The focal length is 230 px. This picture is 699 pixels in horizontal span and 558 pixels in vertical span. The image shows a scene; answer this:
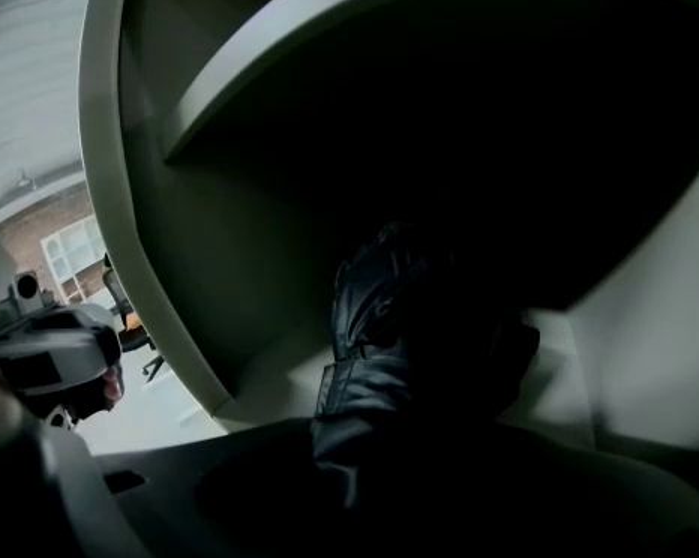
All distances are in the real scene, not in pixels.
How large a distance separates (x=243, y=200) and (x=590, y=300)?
1.017 ft

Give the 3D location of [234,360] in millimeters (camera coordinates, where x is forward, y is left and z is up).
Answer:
(203, 113, -76)

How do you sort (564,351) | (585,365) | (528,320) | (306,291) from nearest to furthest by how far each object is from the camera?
(585,365), (564,351), (528,320), (306,291)

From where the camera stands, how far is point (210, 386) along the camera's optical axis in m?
0.156

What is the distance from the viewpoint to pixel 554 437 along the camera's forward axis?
80 mm

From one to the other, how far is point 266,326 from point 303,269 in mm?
76

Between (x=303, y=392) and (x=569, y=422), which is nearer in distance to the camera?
(x=569, y=422)

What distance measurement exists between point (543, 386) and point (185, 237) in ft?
0.959

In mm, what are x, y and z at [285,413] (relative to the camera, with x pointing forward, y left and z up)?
(147, 49, -95)

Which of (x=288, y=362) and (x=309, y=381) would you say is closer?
(x=309, y=381)

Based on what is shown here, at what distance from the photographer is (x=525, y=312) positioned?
191 millimetres

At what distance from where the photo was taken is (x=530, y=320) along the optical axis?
0.180 m

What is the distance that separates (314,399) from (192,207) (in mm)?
177

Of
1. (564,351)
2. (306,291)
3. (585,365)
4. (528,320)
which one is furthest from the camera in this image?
(306,291)

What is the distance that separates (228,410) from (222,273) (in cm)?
11.3

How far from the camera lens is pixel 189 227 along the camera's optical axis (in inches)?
6.59

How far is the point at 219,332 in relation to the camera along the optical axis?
0.192m

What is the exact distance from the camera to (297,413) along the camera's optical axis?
14.5cm

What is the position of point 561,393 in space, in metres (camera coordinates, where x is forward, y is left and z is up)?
(0.102, -0.144, -0.076)

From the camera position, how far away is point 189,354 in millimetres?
145

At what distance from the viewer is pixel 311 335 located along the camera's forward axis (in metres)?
0.234

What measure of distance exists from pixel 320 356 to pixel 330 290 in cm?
11.3
